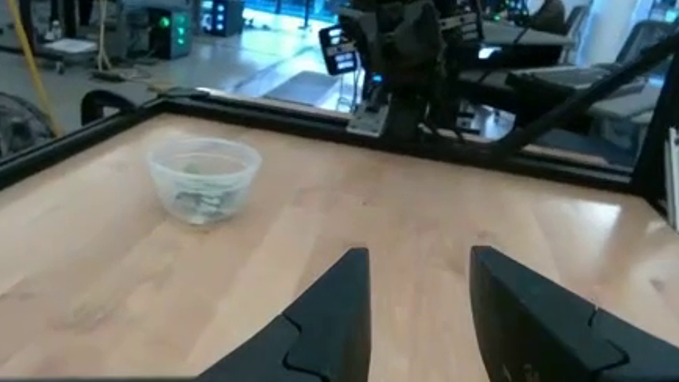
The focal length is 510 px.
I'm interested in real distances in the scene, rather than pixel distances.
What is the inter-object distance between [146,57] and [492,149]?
4105 mm

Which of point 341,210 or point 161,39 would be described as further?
point 161,39

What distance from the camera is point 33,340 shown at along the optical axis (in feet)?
1.067

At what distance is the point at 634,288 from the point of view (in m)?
0.468

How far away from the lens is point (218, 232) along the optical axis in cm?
47.5

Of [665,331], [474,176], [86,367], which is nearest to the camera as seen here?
[86,367]

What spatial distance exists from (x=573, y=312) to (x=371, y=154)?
0.663m

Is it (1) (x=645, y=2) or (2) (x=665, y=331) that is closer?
(2) (x=665, y=331)

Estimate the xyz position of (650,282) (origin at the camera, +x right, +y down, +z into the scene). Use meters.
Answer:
(0.308, 0.091, 0.484)

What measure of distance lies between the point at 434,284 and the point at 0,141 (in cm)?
165.5

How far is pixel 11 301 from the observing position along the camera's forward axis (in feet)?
1.167

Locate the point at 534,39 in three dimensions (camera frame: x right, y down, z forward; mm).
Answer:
(544, -422, 1366)

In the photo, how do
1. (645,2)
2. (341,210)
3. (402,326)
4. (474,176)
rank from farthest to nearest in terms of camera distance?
1. (645,2)
2. (474,176)
3. (341,210)
4. (402,326)

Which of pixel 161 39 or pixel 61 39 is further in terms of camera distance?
pixel 161 39

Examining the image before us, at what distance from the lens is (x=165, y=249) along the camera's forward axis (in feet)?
1.431

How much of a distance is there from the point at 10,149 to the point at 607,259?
5.659ft

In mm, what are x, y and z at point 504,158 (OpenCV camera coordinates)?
(245, -48, 735)

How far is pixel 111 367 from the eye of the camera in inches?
12.35

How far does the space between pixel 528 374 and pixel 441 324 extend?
0.324 meters

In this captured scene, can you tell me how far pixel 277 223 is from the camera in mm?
505

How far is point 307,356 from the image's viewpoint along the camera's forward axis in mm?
63

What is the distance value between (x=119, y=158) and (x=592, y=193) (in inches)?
24.42

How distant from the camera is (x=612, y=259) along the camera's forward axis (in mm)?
520
